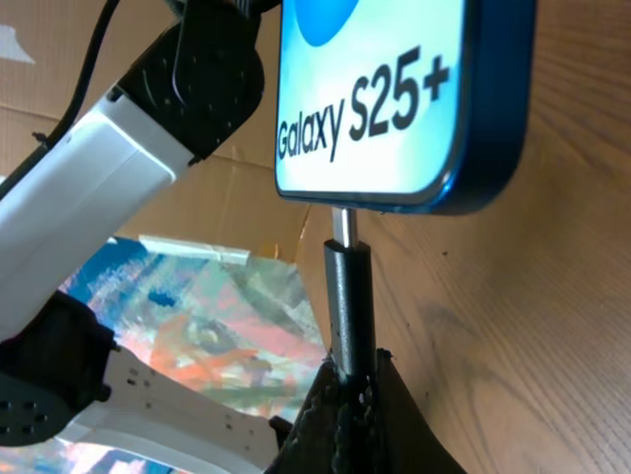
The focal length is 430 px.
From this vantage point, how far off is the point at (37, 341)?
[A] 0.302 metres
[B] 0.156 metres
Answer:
A
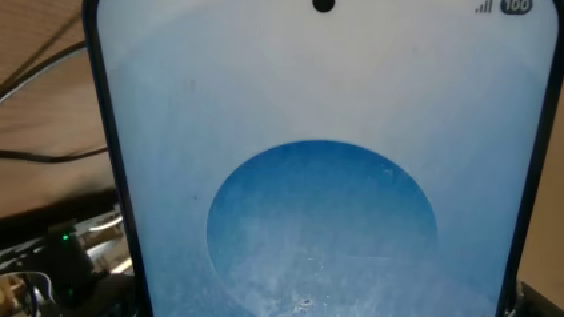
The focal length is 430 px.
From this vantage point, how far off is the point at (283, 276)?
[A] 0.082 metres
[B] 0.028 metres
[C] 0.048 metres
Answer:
A
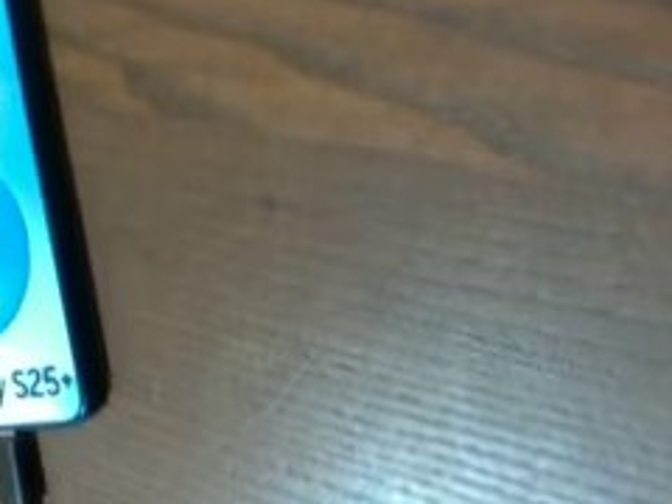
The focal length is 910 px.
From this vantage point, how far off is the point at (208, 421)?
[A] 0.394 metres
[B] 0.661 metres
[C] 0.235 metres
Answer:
C
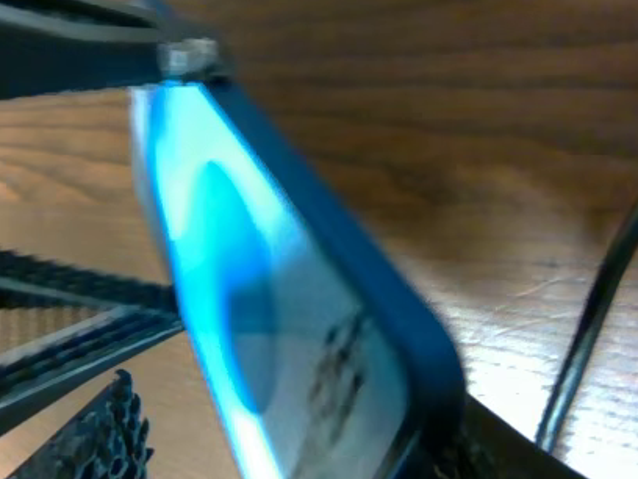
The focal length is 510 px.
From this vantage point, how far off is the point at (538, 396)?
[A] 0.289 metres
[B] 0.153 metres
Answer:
B
